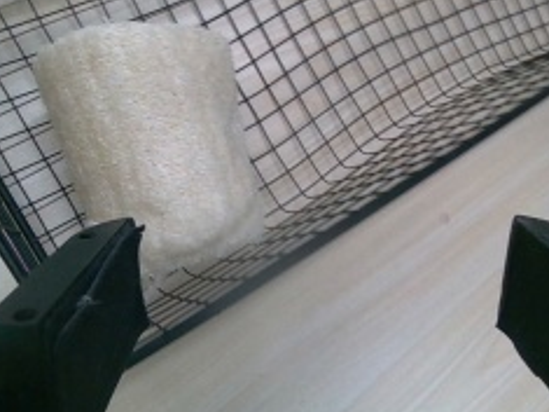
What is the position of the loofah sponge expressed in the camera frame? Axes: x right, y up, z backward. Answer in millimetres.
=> (-40, 40, -149)
